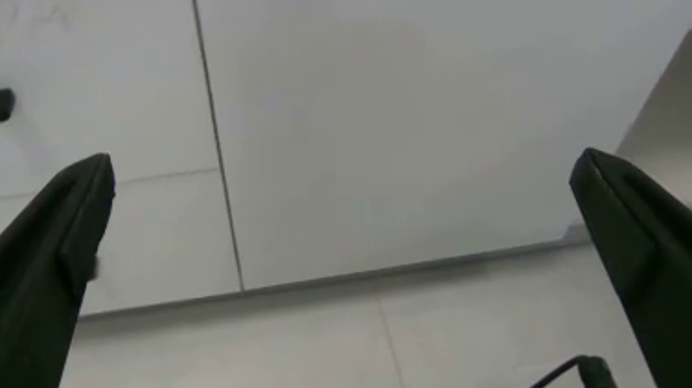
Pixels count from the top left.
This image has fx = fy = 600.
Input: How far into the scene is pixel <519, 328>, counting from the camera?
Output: The depth is 0.786 m.
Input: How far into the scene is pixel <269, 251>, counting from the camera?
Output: The depth is 0.625 m.
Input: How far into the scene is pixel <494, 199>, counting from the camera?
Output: The depth is 0.643 m.
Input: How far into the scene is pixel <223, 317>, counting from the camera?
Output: The depth is 0.772 m.
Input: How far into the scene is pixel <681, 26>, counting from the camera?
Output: The depth is 0.513 m.
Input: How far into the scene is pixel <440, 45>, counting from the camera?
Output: The depth is 0.466 m.
